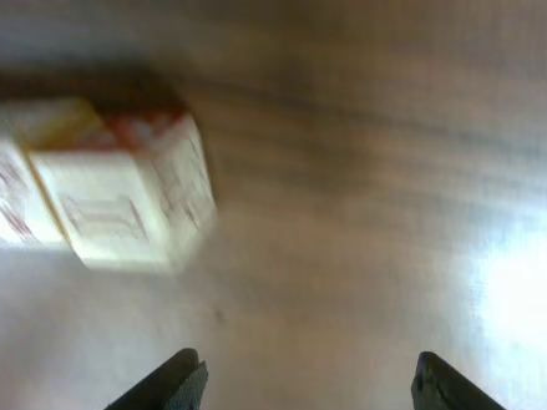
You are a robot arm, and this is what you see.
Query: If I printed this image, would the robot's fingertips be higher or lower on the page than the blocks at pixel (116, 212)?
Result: Lower.
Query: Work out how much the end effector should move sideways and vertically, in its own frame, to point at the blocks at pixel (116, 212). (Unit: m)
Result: 0.047 meters to the left / 0.032 meters up.
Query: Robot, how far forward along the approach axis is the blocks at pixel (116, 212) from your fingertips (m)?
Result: 0.021 meters.
